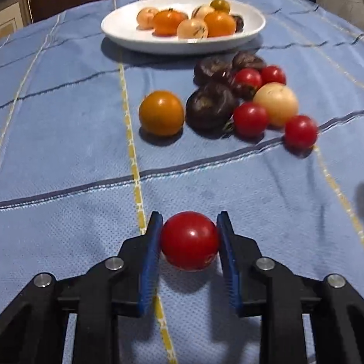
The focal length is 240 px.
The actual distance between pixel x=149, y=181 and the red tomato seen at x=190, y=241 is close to 81mm.
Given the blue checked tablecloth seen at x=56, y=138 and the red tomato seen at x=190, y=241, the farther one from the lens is the blue checked tablecloth.
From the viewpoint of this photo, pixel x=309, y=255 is 137mm away.
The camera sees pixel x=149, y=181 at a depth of 177mm.
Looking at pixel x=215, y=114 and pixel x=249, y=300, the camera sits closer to pixel x=249, y=300.
